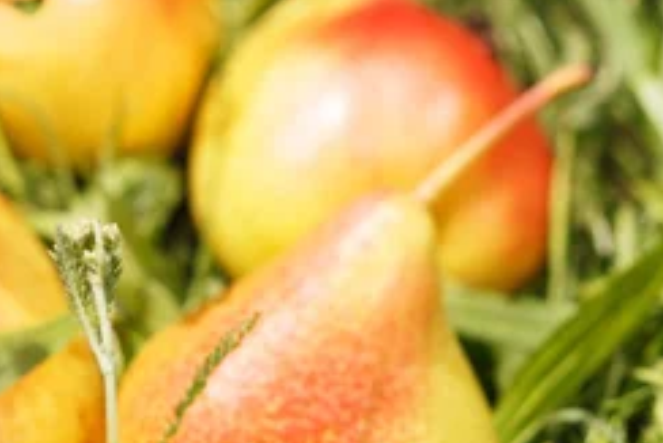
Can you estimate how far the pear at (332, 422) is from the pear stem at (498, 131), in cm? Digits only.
7.9
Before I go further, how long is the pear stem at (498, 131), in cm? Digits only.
3.7
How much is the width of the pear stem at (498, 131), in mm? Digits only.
4
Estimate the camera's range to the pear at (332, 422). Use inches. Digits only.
15.8
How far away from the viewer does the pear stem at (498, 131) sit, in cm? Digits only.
45.3
